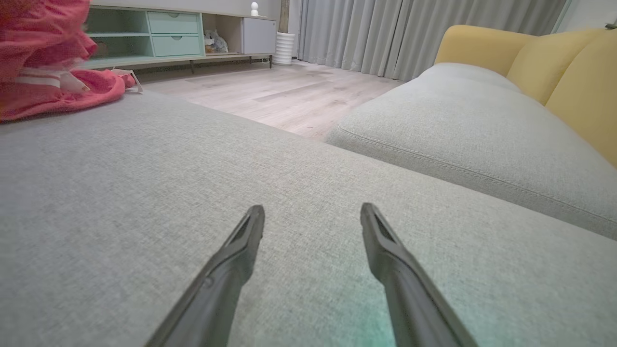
I need to know which is nearer the camera, the spot at pixel (215, 276) or the spot at pixel (564, 293). The spot at pixel (215, 276) sits closer.
i need the depth for the spot at pixel (300, 145)
Give it in m. Roughly 0.261 m from the viewpoint.
Guess how far the spot at pixel (307, 174) is from the lens. Give it in m. It's 0.198 m away.
